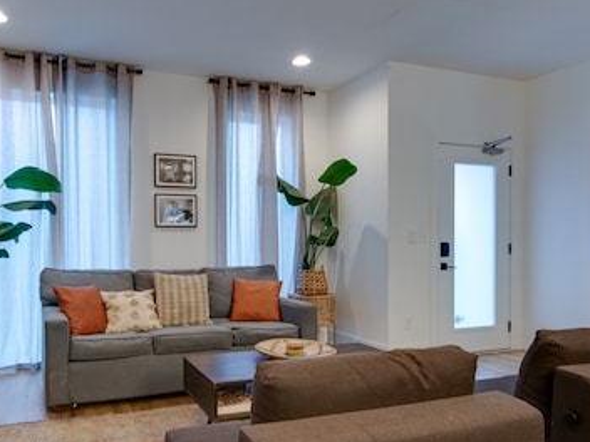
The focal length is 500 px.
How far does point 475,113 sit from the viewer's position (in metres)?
5.24

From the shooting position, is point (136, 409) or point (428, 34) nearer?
point (136, 409)

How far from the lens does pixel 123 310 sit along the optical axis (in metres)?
3.58

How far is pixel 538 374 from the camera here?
1841mm

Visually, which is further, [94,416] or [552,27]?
[552,27]

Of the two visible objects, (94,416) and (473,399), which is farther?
(94,416)

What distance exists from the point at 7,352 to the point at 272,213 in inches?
109

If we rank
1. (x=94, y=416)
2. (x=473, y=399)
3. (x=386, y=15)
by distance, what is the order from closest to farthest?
(x=473, y=399) < (x=94, y=416) < (x=386, y=15)

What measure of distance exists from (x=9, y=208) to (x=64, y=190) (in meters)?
0.62

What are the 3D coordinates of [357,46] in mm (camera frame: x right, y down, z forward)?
(496, -1458, 4366)

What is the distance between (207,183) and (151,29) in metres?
1.60

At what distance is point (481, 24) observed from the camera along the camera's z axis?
159 inches

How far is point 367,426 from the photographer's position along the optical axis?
3.86ft

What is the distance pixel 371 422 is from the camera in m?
1.19

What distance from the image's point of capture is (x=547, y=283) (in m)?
5.20

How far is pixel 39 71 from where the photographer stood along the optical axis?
415cm

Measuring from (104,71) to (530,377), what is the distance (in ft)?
13.5

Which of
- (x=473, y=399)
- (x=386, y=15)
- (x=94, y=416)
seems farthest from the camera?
(x=386, y=15)

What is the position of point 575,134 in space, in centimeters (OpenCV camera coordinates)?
(252, -78, 501)

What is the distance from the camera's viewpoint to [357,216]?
16.8 feet

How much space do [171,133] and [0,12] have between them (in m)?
1.79

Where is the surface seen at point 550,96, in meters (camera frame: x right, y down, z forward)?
(2.42, -1.19, 5.27)

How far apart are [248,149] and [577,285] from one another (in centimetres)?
330
